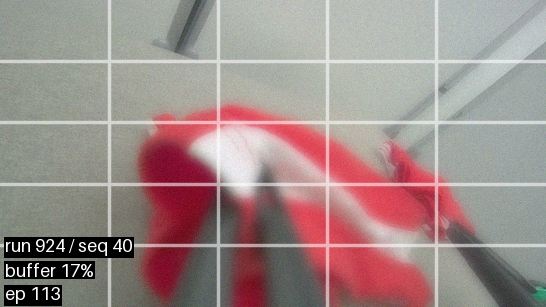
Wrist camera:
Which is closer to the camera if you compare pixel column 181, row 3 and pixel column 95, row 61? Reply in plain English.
Pixel column 95, row 61 is closer.

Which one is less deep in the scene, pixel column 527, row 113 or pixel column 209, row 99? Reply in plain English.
Pretty sure it's pixel column 209, row 99.

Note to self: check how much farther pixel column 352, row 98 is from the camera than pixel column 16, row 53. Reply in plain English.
That's about 83.3 cm.

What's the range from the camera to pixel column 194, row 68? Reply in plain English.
Depth: 33.1 cm.

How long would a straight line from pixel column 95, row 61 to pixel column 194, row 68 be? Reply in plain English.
Somewhere around 11.7 cm.

